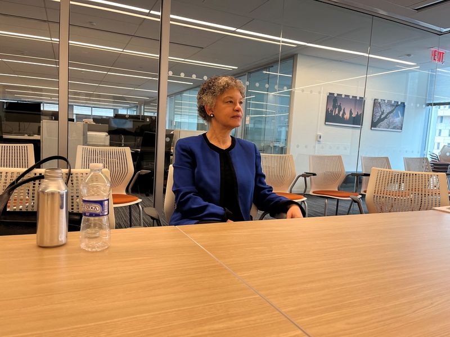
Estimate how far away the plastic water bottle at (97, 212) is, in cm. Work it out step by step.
Opposite edges: (96, 163), (95, 251)
True span ~ 27.0 cm
Span in the image = sqrt((96 - 95)**2 + (251 - 163)**2) = 88 px
Focal length ~ 320 px
Depth = focal length * true span / span in the image = 320 * 27.0 / 88 = 98.2 cm
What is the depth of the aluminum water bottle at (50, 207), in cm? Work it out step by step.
Opposite edges: (52, 167), (51, 247)
True span ~ 21.9 cm
Span in the image = sqrt((52 - 51)**2 + (247 - 167)**2) = 80 px
Depth = focal length * true span / span in the image = 320 * 21.9 / 80 = 87.6 cm
